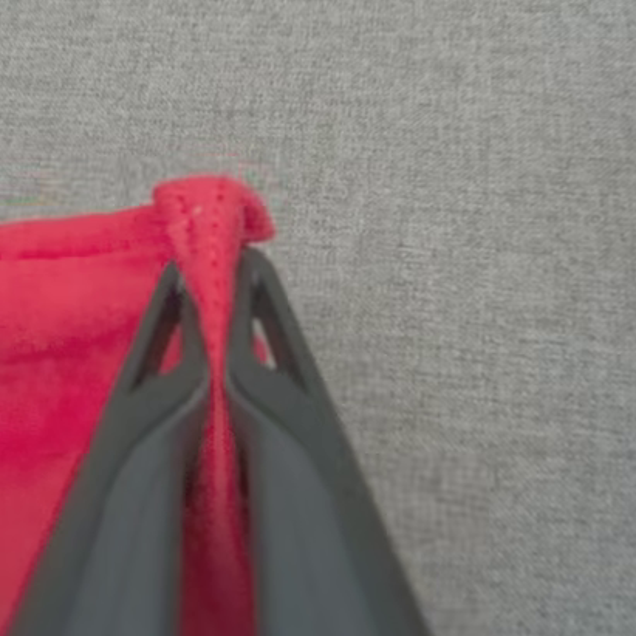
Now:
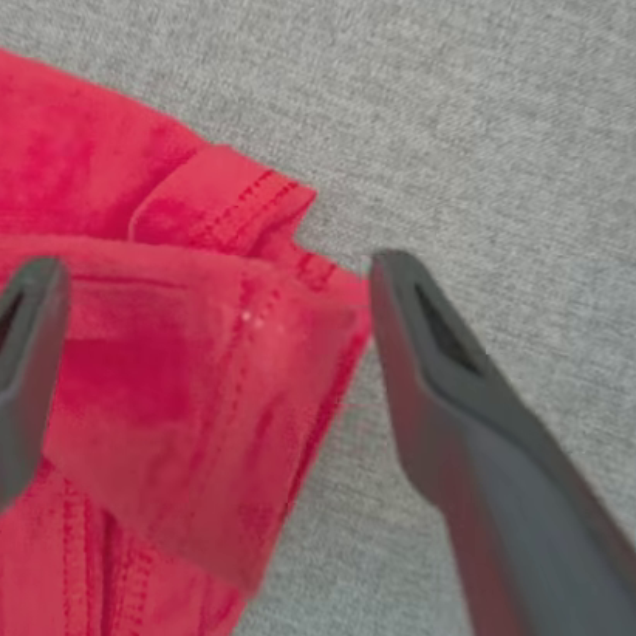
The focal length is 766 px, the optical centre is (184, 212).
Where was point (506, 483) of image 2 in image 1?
on the gripper
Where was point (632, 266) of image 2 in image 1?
out of view
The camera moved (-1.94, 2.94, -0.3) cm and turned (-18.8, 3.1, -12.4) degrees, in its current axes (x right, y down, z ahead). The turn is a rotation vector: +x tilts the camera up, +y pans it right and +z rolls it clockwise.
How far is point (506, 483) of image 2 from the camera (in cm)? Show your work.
In image 1: it moves with the camera, so can't triangulate
Estimated depth ≈ 7.1 cm
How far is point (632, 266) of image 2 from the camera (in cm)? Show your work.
In image 1: out of view, so can't triangulate
Estimated depth ≈ 15.6 cm
